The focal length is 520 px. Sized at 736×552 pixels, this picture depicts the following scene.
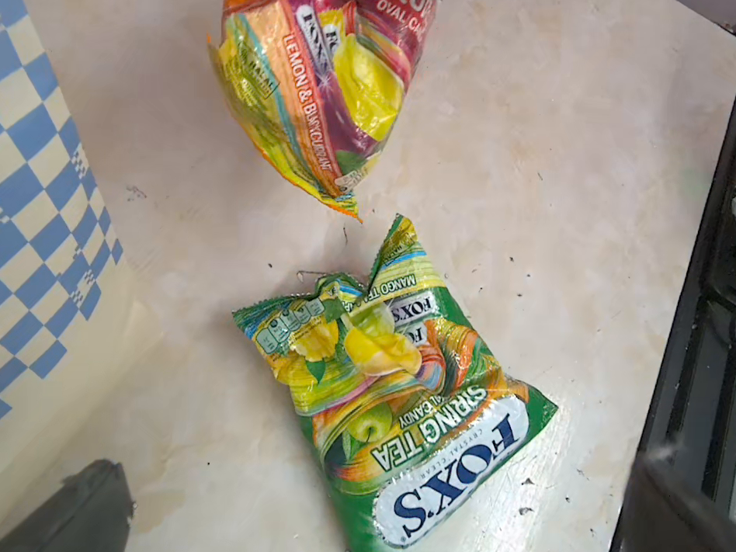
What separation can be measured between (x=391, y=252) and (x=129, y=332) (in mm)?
142

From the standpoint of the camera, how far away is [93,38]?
37.8 centimetres

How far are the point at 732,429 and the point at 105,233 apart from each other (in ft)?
1.313

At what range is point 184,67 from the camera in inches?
15.14

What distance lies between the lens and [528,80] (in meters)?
0.459

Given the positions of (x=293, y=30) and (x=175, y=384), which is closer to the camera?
(x=293, y=30)

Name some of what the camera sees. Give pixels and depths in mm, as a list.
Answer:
- orange-pink plastic packet (325, 74): 201 mm
- crinkly green plastic packet (391, 421): 276 mm

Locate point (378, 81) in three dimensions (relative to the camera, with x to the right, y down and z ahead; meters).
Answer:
(0.005, -0.079, 0.214)

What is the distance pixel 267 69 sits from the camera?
19.5cm

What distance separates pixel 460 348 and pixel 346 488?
3.52 inches

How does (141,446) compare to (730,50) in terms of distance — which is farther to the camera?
(730,50)

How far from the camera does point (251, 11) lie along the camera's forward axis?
19.4cm

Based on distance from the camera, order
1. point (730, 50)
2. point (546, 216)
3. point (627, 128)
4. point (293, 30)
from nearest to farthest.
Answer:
1. point (293, 30)
2. point (546, 216)
3. point (627, 128)
4. point (730, 50)

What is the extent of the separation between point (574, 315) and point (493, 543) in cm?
15.0

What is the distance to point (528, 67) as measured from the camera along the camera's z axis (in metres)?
0.466

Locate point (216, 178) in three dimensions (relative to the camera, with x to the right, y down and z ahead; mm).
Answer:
(-104, -65, 356)

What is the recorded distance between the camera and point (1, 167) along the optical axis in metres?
0.137

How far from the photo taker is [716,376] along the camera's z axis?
38.4 cm
